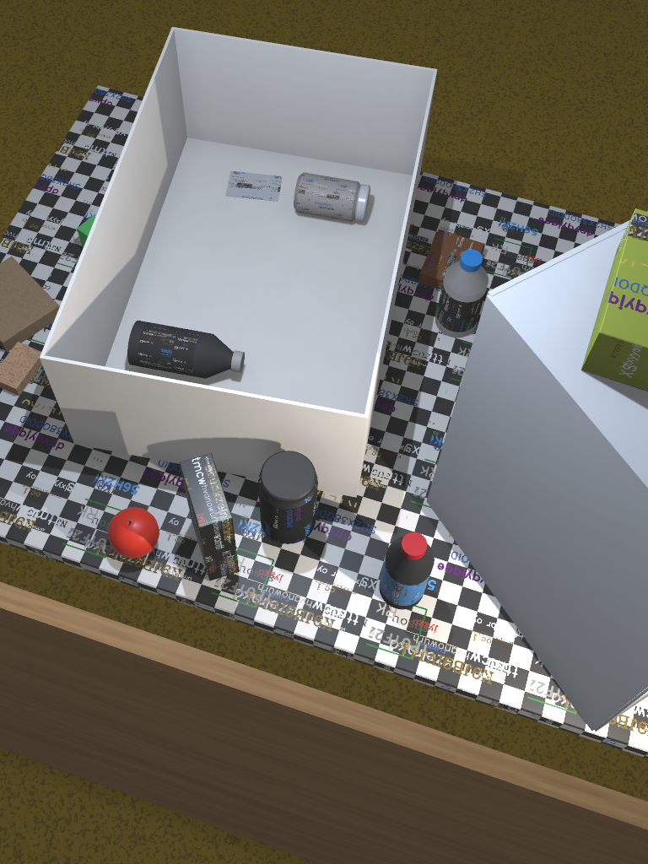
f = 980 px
Q1. Estimate how far from the lens pixel (209, 96) is. Give it in meters.
A1. Around 1.56m.

Q2. Estimate, in the real 3D scene, the distance from the bottle at (180, 351) to the card at (254, 186). Give it in meters.
A2. Around 0.38m, point to point.

Q3. depth of pixel (407, 563)
Give it in meters.
A3. It's about 1.17m away.

Q4. I want to know how far the card at (254, 186) is from the camera. Give it in meters.
A4. It's about 1.61m away.

Q5. Estimate how far from the lens the bottle at (180, 351) is. Give it in meters.
A5. Estimated at 1.38m.

Q6. Let me know the depth of pixel (236, 2). Give it in meters.
A6. Depth: 2.80m.

Q7. Depth reading at pixel (256, 461) (meters)?
A7. I'd estimate 1.31m.

